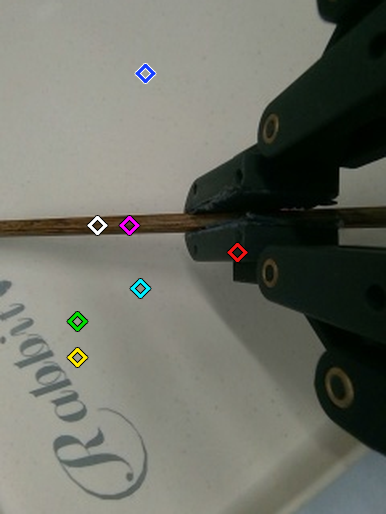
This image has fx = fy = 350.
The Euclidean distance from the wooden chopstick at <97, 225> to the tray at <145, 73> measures 7.4 cm.
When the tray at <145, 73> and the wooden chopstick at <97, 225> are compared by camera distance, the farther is the tray.
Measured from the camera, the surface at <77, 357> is 13.6 cm away.
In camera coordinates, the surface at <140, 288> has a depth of 13.2 cm.
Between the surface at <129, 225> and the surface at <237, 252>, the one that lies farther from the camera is the surface at <129, 225>.
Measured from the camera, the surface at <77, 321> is 13.8 cm away.
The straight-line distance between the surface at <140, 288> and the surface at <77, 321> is 3.0 cm.
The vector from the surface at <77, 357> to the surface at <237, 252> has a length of 8.8 cm.
